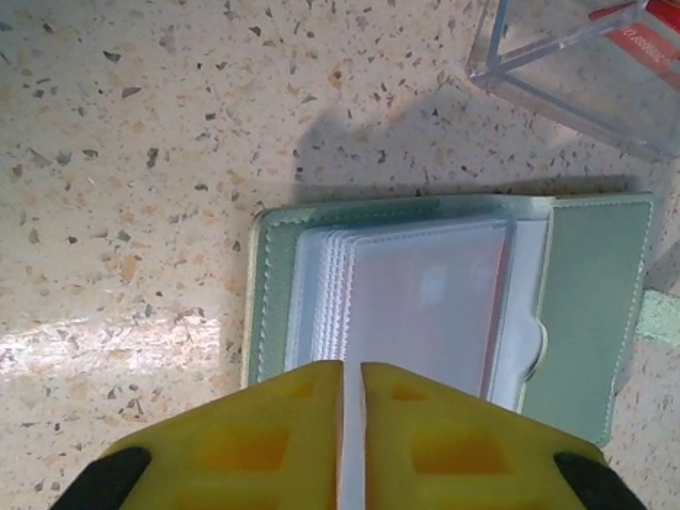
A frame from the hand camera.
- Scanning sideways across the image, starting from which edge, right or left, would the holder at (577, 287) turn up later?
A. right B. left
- B
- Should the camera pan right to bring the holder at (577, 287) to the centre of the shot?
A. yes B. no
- A
